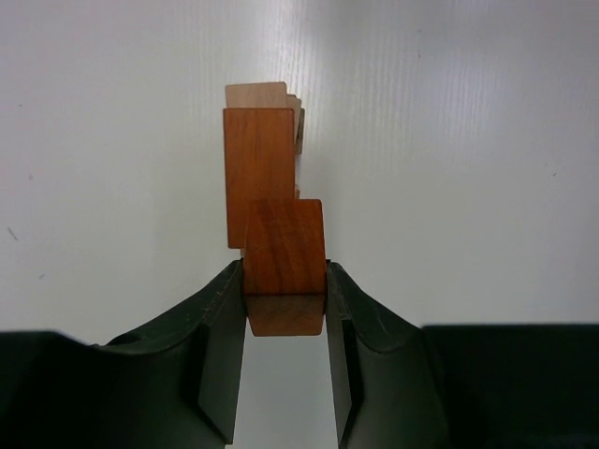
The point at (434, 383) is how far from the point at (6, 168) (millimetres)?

363

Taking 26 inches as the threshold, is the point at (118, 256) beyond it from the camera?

no

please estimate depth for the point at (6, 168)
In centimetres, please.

29.1

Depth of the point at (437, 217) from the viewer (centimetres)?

31.1

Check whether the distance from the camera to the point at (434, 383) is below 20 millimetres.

no

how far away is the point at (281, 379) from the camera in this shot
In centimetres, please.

33.3

